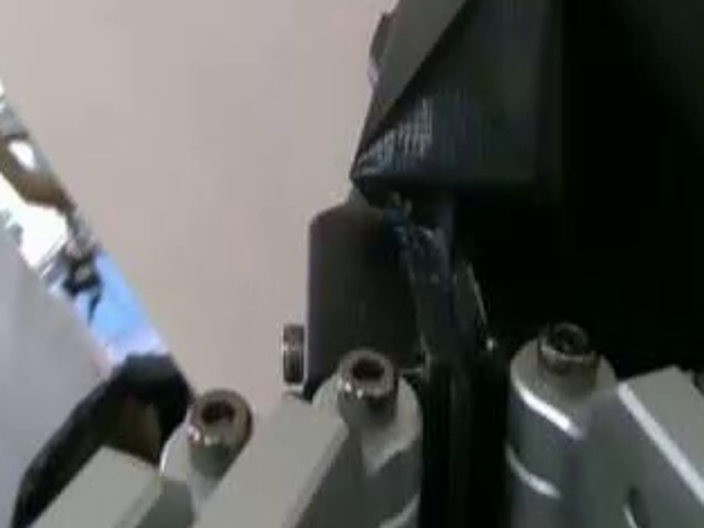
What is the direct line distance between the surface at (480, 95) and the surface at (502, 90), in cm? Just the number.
0.4

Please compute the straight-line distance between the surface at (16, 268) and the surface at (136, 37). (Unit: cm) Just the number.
88.5

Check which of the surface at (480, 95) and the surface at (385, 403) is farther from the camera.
surface at (480, 95)

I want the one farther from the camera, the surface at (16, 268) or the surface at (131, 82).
surface at (16, 268)

